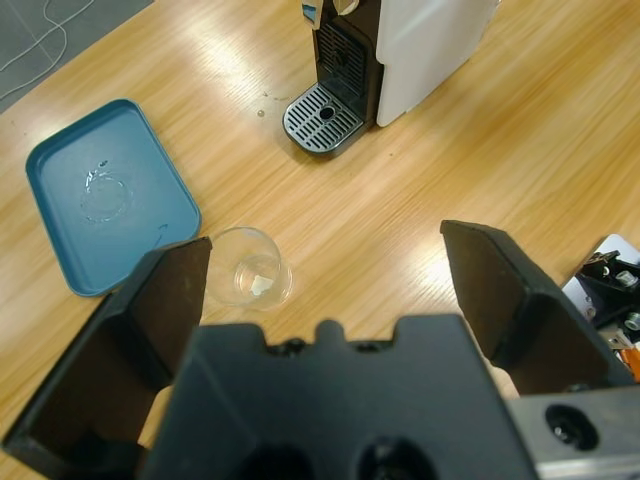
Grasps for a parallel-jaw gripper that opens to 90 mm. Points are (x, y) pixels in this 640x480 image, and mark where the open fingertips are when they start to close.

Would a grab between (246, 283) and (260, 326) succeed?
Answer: Yes

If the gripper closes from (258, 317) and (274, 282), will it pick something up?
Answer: No

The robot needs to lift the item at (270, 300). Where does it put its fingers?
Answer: [[259, 285], [275, 313]]

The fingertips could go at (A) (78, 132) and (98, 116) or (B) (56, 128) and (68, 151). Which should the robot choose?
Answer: B

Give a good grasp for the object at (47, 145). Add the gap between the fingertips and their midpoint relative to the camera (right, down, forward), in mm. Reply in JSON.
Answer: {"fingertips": [[42, 234], [60, 223]], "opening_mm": 26, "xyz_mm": [-343, -38, 365]}

